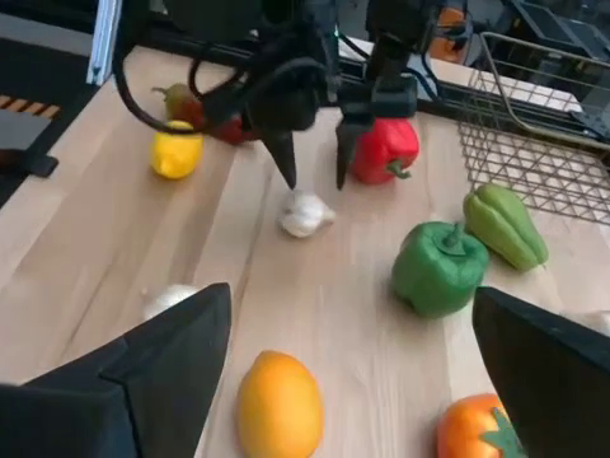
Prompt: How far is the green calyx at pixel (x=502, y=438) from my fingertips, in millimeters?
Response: Estimated at 226 millimeters.

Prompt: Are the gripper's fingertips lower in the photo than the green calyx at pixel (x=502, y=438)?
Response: No.

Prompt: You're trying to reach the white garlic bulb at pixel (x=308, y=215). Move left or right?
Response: Left, I think.

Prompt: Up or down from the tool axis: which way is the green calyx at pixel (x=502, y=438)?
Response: In gripper coordinates, pointing straight at the green calyx at pixel (x=502, y=438) requires the gripper to move down.

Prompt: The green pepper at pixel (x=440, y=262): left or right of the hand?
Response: Looks like right.

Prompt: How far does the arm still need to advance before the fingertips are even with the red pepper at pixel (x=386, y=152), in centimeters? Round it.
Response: About 36 centimeters, forward only.

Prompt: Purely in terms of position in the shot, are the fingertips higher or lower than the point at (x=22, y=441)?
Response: In the shot, the fingertips appear higher than the point at (x=22, y=441).

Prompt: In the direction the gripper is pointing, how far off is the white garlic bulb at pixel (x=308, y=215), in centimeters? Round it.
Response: Something like 29 centimeters.

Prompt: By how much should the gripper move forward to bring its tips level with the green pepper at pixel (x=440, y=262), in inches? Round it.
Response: Around 8 inches forward.

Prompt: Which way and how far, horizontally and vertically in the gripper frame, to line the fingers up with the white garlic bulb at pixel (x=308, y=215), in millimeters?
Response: Move the gripper 22 millimeters left and 74 millimeters down.

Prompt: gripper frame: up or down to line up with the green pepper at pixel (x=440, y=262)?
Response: For pointing at the green pepper at pixel (x=440, y=262), the required vertical shift in the gripper's frame is down.

